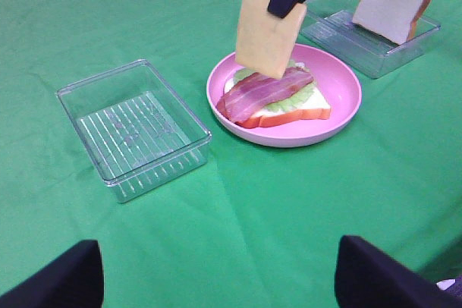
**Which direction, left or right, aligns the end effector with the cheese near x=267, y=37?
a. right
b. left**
a

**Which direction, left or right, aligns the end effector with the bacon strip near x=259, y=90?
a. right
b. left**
a

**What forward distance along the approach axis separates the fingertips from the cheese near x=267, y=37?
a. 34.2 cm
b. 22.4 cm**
a

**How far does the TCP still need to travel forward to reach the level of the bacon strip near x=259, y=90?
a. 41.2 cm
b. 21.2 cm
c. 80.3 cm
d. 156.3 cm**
a

